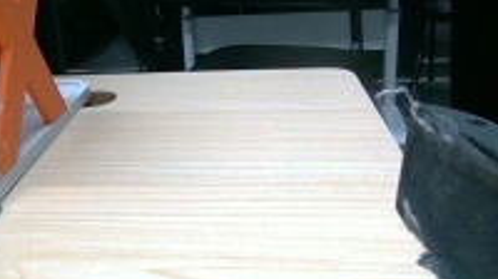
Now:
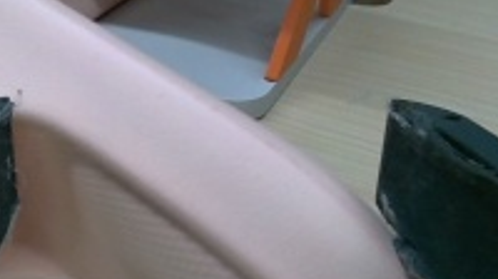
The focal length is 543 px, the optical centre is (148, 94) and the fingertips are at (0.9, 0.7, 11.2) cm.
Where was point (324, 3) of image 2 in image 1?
[44, 112]
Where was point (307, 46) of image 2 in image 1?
[29, 149]
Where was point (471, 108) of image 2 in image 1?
[169, 166]
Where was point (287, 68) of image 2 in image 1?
[7, 172]
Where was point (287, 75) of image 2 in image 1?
[9, 178]
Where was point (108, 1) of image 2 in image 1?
out of view
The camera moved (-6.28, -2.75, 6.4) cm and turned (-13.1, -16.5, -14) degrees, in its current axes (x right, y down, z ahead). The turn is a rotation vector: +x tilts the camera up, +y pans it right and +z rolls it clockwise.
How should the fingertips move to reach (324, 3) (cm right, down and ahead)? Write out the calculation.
In image 1: (44, 112)
Lens distortion: small
With the camera's turn undone = (44, 112) rotated by (13.1, 16.5, 14) degrees = (215, -19)
Disparity in x = 215 − 324 = -109 px
Pixels from centre = 215 − 148 = 67 px
Depth = (focal length × move right − pixels from centre × move ahead) / disparity = (543 × (-6.28) − 67 × 6.4) / (-109) = (-3410.04 − 428.8) / (-109) = -3838.84 / (-109) = 35.2 cm
Right of the camera = (x − centre x) × depth / focal length = (324 − 148) × 35.2 / 543 = 11.4 cm
Down from the camera = (y − centre y) × depth / focal length = (3 − 94) × 35.2 / 543 = -5.9 cm
Offset = (right, down, depth) − fingertips = (11.4, -5.9, 35.2) − (0.9, 0.7, 11.2) = (10.5, -6.6, 24.0) cm
Between the fingers? no
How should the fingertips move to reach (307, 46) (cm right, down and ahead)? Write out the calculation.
In image 1: (29, 149)
Lens distortion: small
With the camera's turn undone = (29, 149) rotated by (13.1, 16.5, 14) degrees = (192, 14)
Disparity in x = 192 − 307 = -115 px
Pixels from centre = 192 − 148 = 44 px
Depth = (focal length × move right − pixels from centre × move ahead) / disparity = (543 × (-6.28) − 44 × 6.4) / (-115) = (-3410.04 − 281.6) / (-115) = -3691.64 / (-115) = 32.1 cm
Right of the camera = (x − centre x) × depth / focal length = (307 − 148) × 32.1 / 543 = 9.4 cm
Down from the camera = (y − centre y) × depth / focal length = (46 − 94) × 32.1 / 543 = -2.8 cm
Offset = (right, down, depth) − fingertips = (9.4, -2.8, 32.1) − (0.9, 0.7, 11.2) = (8.5, -3.5, 20.9) cm
Between the fingers? no
